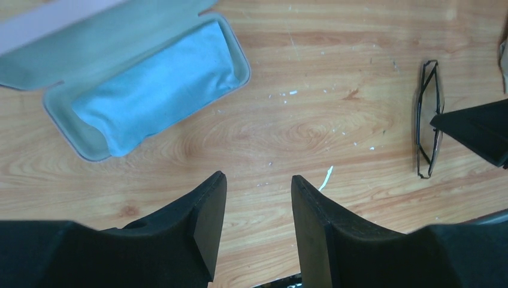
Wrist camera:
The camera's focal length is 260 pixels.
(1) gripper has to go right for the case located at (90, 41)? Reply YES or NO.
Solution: NO
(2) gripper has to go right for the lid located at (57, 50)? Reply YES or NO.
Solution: NO
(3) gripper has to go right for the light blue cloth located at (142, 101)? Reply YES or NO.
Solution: NO
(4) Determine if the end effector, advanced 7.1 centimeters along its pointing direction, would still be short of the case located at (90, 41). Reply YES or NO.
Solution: YES
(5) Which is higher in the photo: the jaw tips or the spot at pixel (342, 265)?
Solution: The jaw tips are higher in the photo.
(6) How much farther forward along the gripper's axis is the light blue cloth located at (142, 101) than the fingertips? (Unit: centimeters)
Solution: I'd say 8.6 centimeters.
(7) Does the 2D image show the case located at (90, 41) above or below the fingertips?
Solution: In the 2D image, the case located at (90, 41) is above the fingertips.
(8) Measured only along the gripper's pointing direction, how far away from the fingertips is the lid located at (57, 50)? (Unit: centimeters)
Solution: 10.3 centimeters along the approach axis.
